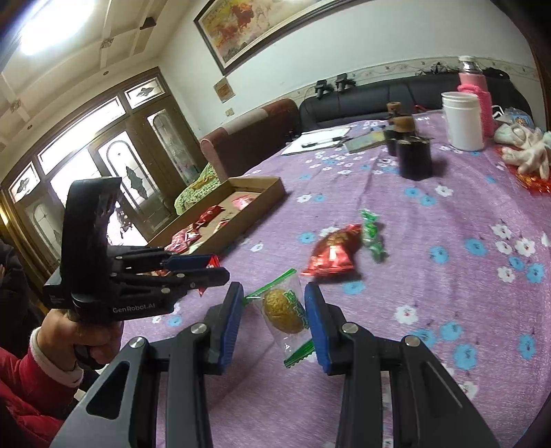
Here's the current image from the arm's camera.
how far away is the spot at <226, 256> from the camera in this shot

around 317 mm

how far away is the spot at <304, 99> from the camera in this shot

around 1682 mm

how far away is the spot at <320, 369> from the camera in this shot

around 135 mm

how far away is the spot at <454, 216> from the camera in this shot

around 179 mm

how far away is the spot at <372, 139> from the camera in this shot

around 443 mm

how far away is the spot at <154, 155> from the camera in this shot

around 2754 mm

